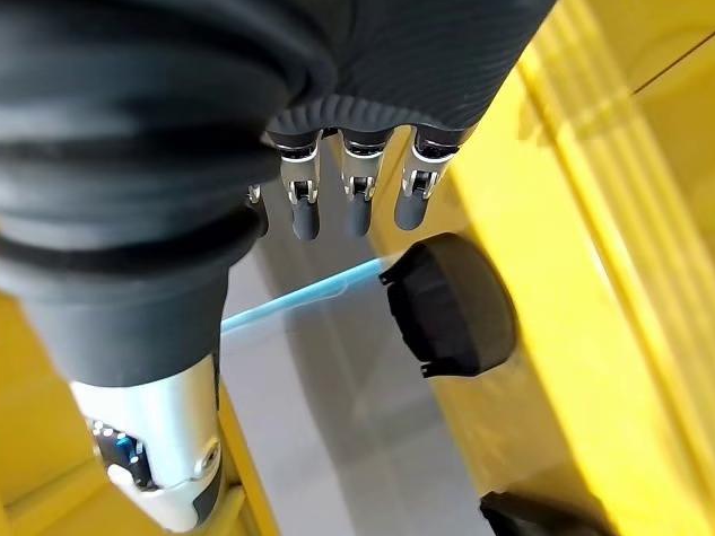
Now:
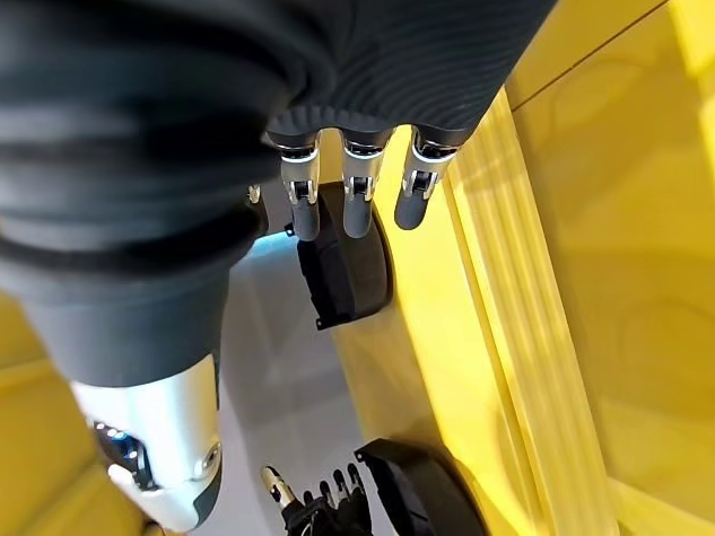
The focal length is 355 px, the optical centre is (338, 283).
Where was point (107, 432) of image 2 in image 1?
on the gripper
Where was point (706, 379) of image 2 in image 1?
out of view
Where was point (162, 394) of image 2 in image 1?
on the gripper
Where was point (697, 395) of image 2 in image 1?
out of view
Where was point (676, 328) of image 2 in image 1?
out of view
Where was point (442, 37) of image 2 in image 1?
on the gripper
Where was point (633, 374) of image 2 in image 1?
out of view
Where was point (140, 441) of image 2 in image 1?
on the gripper
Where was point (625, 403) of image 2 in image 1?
out of view
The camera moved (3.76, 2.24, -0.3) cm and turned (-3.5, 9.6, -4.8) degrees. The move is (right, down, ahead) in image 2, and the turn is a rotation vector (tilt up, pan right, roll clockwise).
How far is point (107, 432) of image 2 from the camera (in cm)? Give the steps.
Same point in image 1: it moves with the camera, so can't triangulate
Estimated depth ~ 7.8 cm
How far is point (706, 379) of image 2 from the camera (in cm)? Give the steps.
Same point in image 1: out of view, so can't triangulate
Estimated depth ~ 22.1 cm
